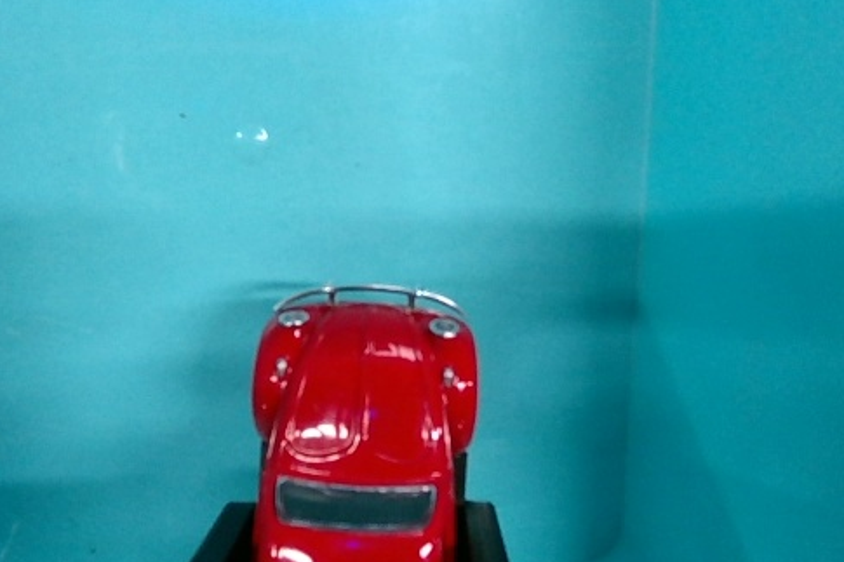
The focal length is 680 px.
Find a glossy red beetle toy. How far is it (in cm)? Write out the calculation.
Pixel: (364, 392)
Opposite edges: (260, 495), (455, 503)
Size in the image = sqrt((455 - 260)^2 + (503 - 495)^2) = 195 px
Physical size ≈ 3.6 cm
Distance = focal length * physical size / size in the image = 680 * 3.6 / 195 = 12.6 cm
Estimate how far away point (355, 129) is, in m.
0.173
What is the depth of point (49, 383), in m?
0.173
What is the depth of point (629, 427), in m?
0.220
